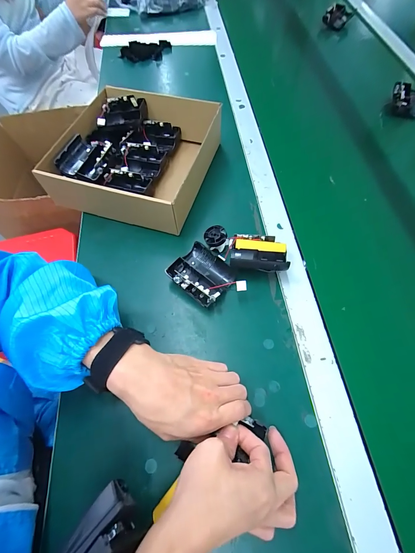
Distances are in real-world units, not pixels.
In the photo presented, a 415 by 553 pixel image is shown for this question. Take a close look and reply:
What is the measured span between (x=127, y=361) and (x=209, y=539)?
0.144 metres

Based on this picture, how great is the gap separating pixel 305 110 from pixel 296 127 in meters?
0.121

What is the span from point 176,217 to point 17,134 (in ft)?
3.264

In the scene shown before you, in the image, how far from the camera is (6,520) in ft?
0.716

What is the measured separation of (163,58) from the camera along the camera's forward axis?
0.679 metres

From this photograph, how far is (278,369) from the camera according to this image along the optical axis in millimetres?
333

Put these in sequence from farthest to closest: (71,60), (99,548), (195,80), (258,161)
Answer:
(71,60) > (195,80) > (258,161) > (99,548)

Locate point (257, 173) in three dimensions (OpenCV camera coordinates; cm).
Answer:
(9.2, -18.8, 48.8)

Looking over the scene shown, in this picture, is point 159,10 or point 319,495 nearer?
point 319,495

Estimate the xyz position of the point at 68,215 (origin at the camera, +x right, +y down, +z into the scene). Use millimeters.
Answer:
(-413, -181, 797)

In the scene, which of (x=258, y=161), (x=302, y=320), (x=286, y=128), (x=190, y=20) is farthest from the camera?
(x=286, y=128)

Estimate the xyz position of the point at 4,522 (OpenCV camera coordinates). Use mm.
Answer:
(-164, 199, 217)

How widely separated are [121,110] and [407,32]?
41.14 inches

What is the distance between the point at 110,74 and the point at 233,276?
686 millimetres

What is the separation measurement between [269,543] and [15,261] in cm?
38.0

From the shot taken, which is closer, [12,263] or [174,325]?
[12,263]

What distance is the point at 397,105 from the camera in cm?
54.2

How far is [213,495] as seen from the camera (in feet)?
0.659

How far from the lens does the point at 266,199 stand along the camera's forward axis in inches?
18.08

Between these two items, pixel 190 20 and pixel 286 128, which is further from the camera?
pixel 286 128

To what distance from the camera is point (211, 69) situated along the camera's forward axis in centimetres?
66.1

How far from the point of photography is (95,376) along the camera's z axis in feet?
0.803

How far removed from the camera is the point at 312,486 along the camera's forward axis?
0.918 feet
